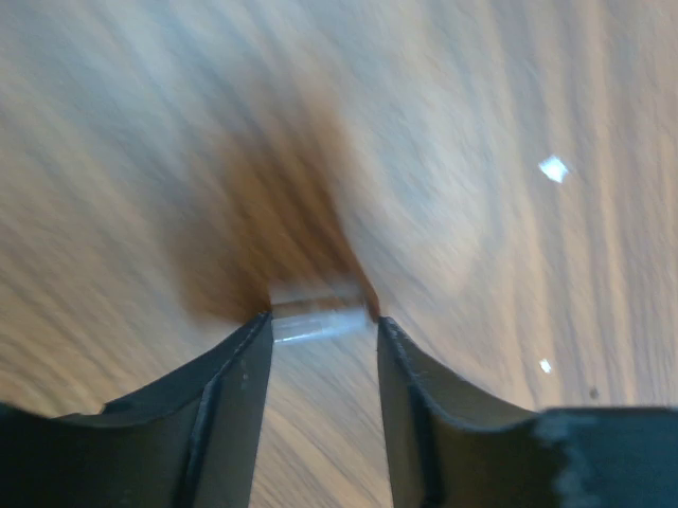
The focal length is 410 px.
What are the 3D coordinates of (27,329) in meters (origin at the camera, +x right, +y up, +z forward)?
(-0.109, -0.025, 0.139)

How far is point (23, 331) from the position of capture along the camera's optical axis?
140mm

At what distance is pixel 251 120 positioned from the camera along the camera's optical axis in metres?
0.118

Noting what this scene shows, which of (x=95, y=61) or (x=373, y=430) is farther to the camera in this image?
(x=373, y=430)

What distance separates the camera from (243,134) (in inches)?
4.71

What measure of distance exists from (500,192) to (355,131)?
5.3cm

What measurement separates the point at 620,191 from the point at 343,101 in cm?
10.1

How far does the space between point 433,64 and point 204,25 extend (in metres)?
0.063

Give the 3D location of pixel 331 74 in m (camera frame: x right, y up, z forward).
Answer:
(-0.004, 0.051, 0.115)

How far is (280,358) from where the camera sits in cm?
15.6

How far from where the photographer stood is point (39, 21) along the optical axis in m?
0.102

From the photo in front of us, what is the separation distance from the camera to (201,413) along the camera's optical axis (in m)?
0.074

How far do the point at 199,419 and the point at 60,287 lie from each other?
9.3 cm

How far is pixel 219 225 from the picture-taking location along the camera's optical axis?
131 mm

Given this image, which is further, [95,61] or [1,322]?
[1,322]

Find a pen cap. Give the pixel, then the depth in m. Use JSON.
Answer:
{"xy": [318, 315], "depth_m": 0.150}

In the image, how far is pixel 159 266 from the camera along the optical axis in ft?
0.442

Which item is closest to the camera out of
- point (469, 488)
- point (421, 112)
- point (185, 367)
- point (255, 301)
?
point (469, 488)
